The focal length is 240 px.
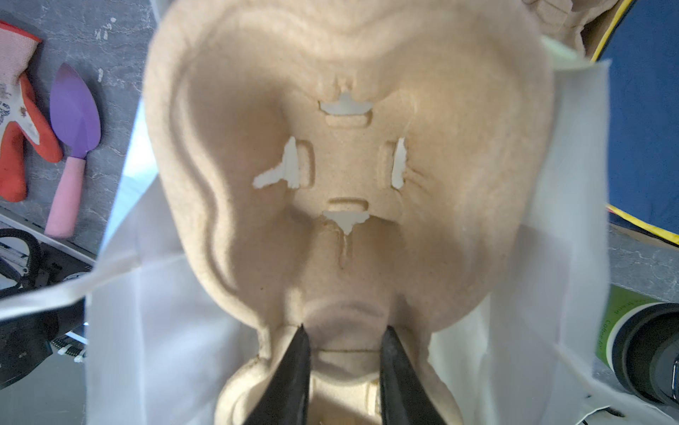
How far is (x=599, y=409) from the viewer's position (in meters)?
0.33

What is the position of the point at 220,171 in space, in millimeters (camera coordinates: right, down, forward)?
(-36, -9, 69)

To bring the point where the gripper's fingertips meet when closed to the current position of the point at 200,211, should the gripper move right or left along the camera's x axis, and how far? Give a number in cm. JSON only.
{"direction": "left", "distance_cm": 4.0}

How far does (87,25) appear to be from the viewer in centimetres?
31.7

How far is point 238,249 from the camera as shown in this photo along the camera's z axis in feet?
0.26

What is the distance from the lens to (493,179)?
0.07 metres

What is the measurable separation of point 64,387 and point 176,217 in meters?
0.57

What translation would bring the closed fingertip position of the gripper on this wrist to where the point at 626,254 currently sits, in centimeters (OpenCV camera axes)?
(37.2, 1.0, 21.7)

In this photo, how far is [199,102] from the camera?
63 mm

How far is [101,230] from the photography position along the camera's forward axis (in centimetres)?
34.7

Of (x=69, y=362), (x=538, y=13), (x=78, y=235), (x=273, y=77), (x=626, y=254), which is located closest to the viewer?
(x=273, y=77)

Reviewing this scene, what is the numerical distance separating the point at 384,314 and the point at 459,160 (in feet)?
0.17

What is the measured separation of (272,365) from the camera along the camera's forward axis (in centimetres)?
8.3

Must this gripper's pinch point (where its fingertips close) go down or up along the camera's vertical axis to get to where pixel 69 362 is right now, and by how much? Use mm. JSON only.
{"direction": "down", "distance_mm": 182}

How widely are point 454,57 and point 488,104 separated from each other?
0.01 metres

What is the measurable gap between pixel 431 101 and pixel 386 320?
6.7cm

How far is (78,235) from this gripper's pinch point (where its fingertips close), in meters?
0.47

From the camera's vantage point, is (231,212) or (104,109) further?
(104,109)

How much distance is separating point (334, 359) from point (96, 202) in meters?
0.44

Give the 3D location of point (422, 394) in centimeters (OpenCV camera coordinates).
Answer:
(2.1, 4.6, 6.2)

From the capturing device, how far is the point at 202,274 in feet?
0.25

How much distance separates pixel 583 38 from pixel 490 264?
0.32 metres

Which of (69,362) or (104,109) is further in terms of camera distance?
(69,362)

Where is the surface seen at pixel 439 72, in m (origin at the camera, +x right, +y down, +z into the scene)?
(0.026, -0.033, 0.064)

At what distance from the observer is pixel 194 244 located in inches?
2.85

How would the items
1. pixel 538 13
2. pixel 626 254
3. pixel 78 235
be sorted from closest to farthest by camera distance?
pixel 538 13 → pixel 626 254 → pixel 78 235

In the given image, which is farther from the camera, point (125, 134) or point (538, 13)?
point (125, 134)
